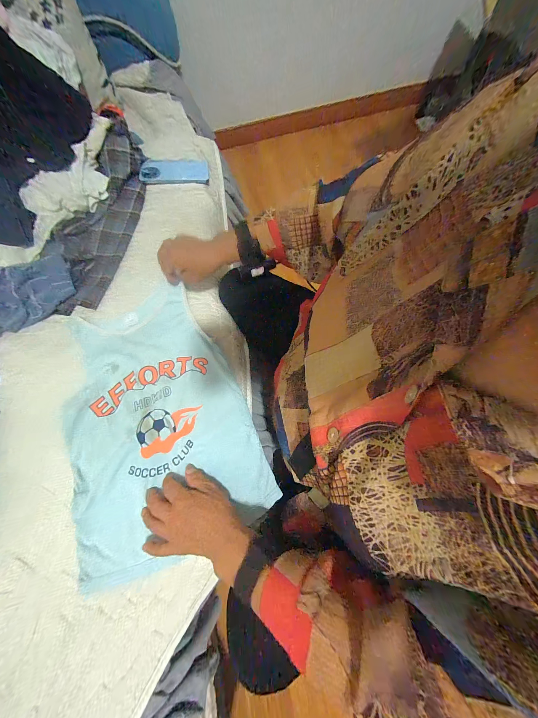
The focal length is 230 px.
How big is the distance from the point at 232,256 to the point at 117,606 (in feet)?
1.877

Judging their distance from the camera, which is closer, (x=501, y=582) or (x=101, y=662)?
(x=501, y=582)

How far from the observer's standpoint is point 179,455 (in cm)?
38.4

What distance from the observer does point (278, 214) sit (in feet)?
1.134

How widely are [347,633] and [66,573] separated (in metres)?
0.411

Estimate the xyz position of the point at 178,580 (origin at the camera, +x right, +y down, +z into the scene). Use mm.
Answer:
(-140, 342, 360)

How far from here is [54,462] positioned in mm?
389

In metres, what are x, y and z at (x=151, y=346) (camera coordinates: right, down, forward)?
(-0.228, -0.023, 0.452)

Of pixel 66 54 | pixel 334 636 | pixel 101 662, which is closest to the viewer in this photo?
pixel 334 636

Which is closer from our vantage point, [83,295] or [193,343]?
[193,343]

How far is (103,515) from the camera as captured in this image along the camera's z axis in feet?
1.164

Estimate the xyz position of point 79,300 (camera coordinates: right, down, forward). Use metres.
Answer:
(-0.395, -0.122, 0.486)

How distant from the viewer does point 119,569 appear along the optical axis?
1.102ft

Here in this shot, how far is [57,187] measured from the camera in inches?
19.96

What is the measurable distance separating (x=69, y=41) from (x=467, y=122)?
94.0 cm

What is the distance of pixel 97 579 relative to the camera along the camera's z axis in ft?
1.092

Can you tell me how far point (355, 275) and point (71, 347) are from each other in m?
0.517

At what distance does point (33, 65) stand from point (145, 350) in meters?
0.618

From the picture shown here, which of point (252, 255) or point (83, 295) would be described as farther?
point (83, 295)

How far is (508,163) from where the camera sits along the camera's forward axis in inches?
5.77

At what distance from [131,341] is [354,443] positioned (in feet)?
1.441

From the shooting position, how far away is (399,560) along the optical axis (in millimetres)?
187

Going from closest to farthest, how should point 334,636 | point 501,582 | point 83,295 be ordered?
point 501,582, point 334,636, point 83,295
